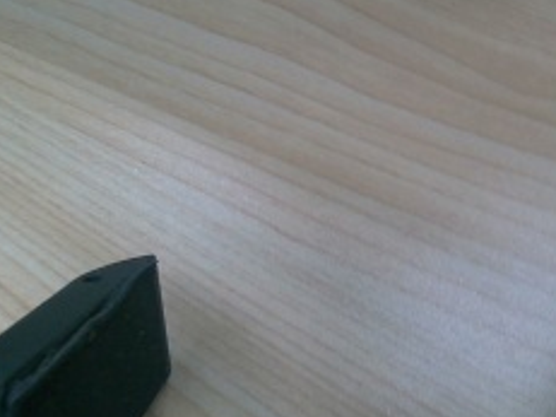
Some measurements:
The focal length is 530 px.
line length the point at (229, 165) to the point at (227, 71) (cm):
3.3
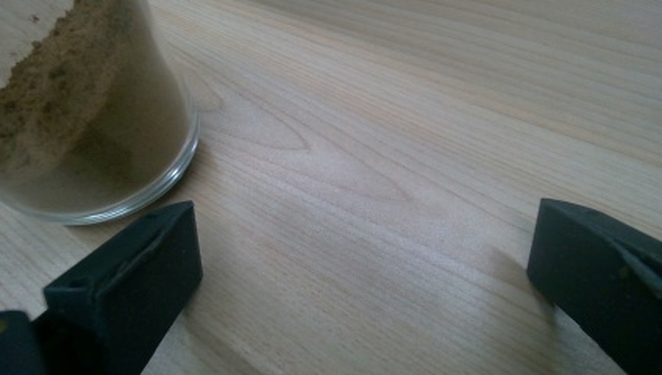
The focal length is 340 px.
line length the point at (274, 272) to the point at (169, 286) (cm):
4.6
